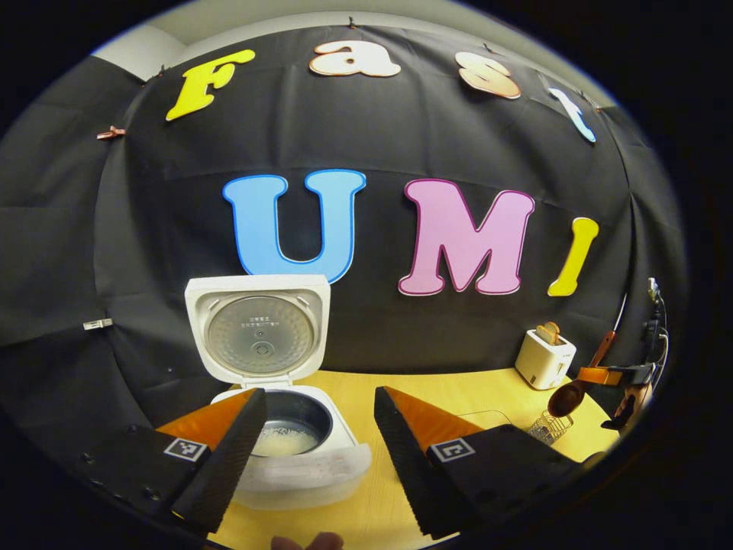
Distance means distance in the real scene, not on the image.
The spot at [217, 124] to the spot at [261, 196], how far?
~29.6 centimeters
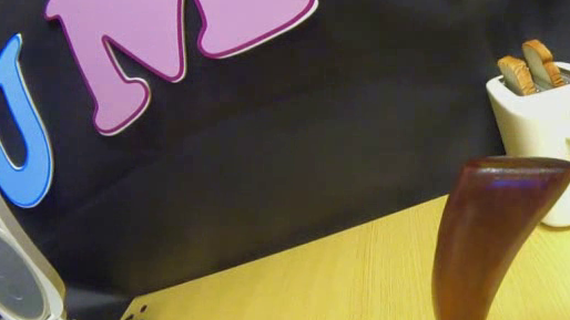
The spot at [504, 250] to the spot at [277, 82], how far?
~40.0 centimeters
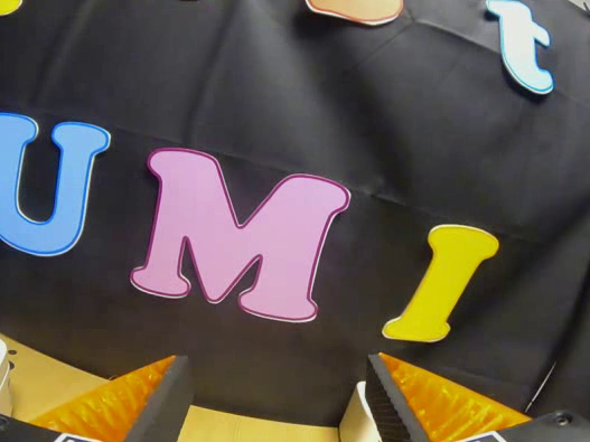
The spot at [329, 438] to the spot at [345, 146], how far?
~72.9 centimeters
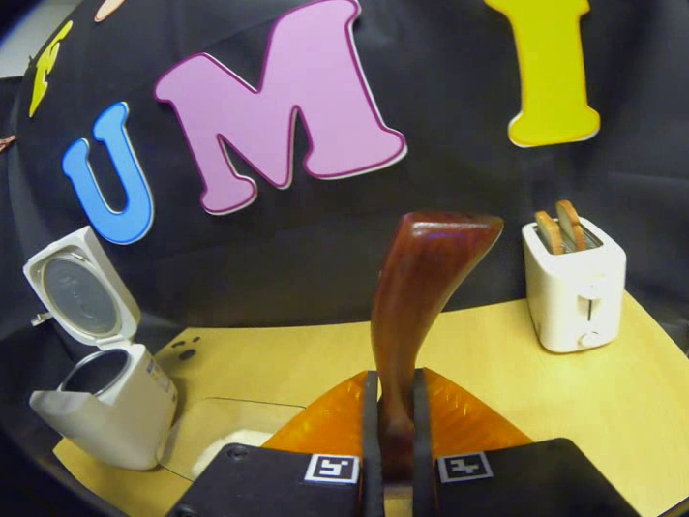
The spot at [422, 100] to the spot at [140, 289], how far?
~77.4 centimeters
